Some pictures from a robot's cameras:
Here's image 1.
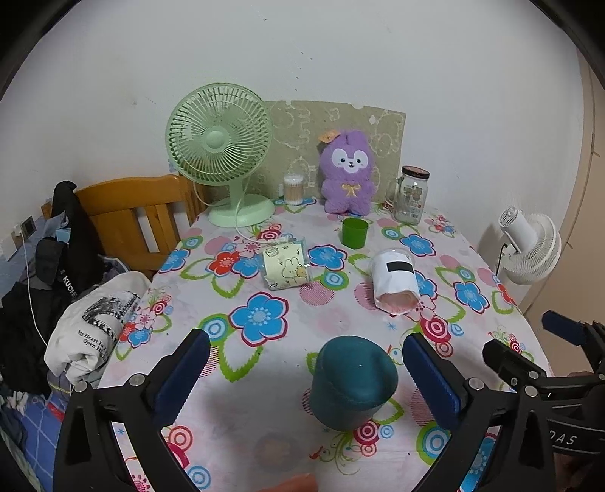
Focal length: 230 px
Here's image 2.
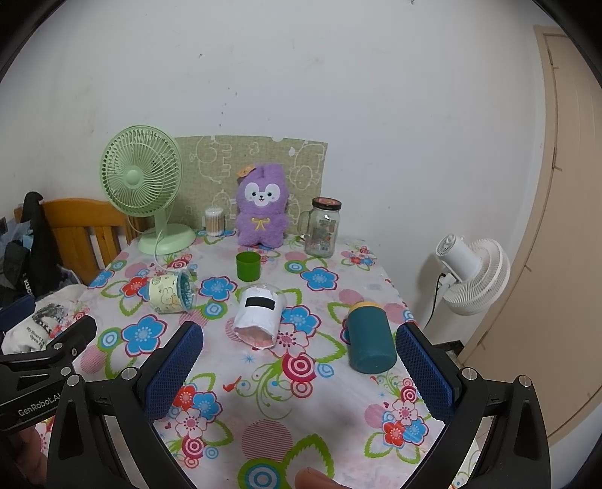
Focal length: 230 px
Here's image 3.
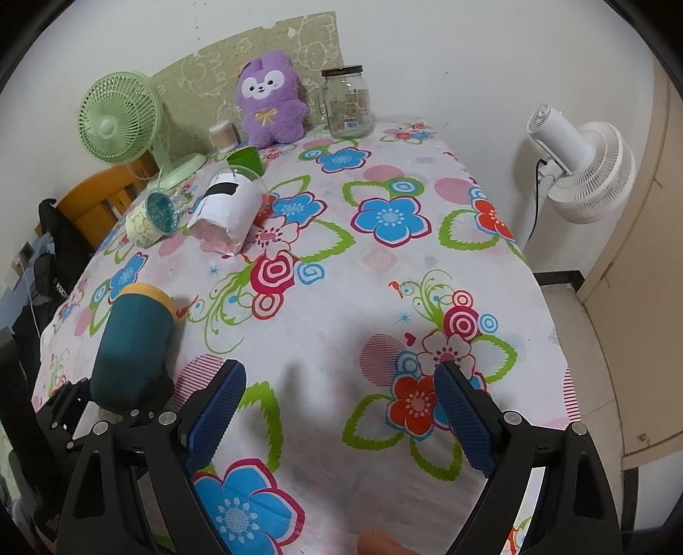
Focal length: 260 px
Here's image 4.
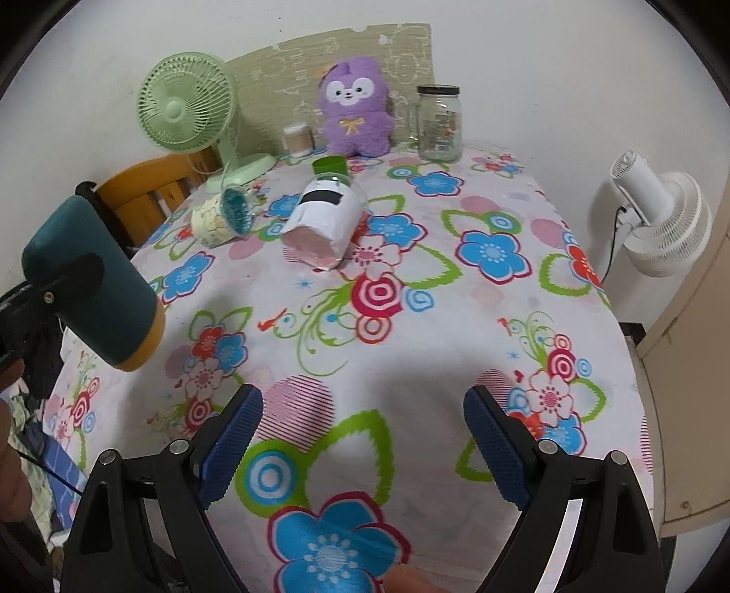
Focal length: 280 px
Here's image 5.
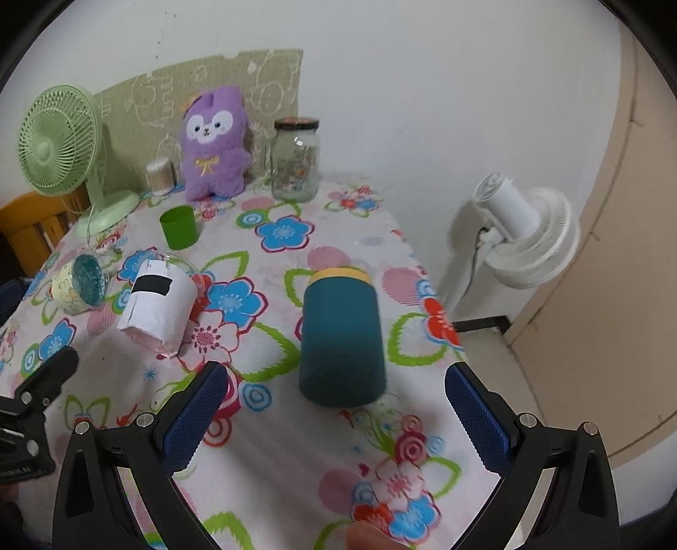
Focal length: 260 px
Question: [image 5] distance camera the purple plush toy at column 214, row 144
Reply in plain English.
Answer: Around 365mm.

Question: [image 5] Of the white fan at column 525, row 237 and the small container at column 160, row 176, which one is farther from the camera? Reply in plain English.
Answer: The white fan is further.

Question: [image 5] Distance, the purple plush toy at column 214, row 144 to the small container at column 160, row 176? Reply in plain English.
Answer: Just about 165mm.

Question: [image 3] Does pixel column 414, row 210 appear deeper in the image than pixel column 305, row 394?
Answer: Yes.

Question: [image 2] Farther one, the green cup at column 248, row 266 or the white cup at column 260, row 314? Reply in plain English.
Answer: The green cup, I'd say.

